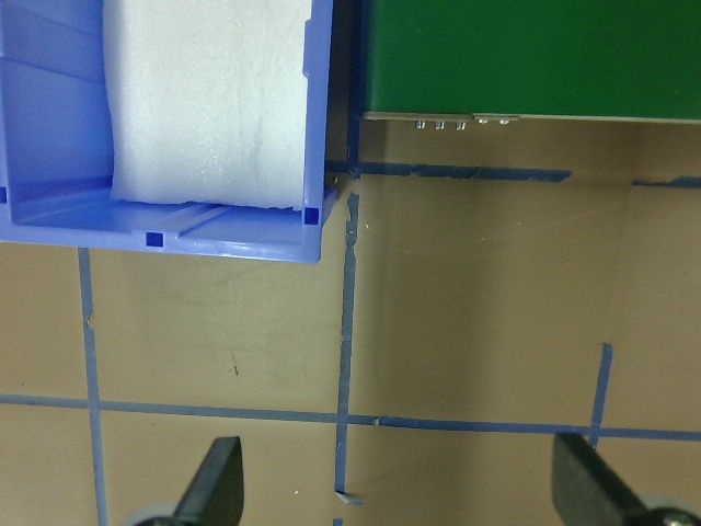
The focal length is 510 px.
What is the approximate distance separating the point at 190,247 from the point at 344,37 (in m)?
0.216

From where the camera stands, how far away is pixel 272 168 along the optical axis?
0.400 meters

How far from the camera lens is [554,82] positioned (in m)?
0.345

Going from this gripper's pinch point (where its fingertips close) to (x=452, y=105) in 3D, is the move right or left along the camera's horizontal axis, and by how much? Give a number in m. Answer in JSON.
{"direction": "right", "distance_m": 0.055}

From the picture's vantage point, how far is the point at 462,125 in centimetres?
41.5

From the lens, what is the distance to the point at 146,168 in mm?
401

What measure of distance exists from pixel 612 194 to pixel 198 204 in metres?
0.346

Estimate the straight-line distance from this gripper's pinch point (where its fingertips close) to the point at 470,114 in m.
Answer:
0.258

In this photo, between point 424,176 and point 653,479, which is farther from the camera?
point 653,479

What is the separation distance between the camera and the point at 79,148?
0.369 m

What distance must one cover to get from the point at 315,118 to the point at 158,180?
17.2 cm

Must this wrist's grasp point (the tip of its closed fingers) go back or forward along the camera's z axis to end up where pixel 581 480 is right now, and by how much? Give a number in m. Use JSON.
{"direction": "back", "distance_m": 0.034}

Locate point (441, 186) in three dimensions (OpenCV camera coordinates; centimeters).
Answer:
(7.4, -6.5, 43.4)

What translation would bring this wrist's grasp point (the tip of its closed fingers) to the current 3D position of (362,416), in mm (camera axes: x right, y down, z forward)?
(-5, 91, 329)

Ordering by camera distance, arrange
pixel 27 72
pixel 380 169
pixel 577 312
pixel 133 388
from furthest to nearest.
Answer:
pixel 133 388 → pixel 577 312 → pixel 380 169 → pixel 27 72

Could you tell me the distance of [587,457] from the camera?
0.128 meters

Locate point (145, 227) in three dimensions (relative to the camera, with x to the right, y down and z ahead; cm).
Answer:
(-13.2, -2.2, 31.8)

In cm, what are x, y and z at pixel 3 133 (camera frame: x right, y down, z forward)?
(-20.8, -7.6, 29.8)

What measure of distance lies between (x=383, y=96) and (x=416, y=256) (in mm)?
152

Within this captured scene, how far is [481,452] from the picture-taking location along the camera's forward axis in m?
0.496

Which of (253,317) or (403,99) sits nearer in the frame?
(403,99)

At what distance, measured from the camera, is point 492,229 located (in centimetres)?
44.2

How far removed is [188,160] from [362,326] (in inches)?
8.14

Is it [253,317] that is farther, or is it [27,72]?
[253,317]

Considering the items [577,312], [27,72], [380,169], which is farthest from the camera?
[577,312]

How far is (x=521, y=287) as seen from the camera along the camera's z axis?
45.4cm

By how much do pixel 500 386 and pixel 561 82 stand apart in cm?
27.4
